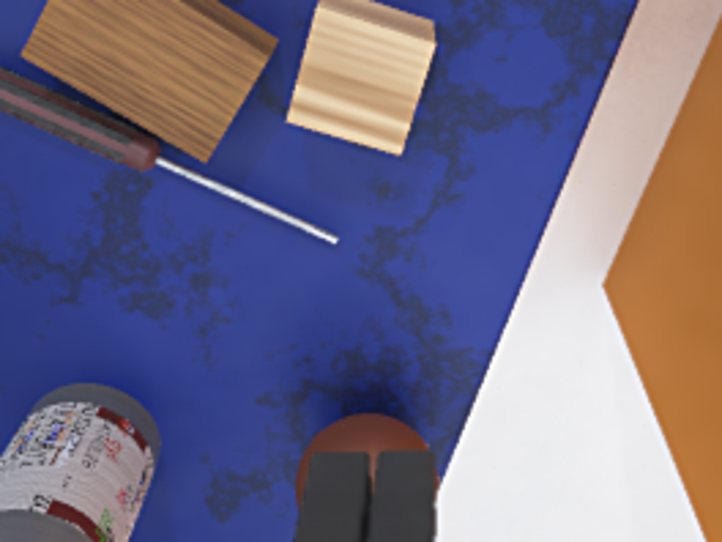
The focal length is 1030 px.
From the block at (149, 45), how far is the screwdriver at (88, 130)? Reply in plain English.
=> Around 4.5 cm.
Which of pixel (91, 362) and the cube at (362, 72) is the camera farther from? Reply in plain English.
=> I think pixel (91, 362).
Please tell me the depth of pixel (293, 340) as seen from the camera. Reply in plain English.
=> Depth: 41.8 cm.
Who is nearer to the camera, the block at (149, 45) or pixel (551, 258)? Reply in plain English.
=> The block at (149, 45), I think.
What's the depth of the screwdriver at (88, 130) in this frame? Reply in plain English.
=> 37.2 cm, roughly.
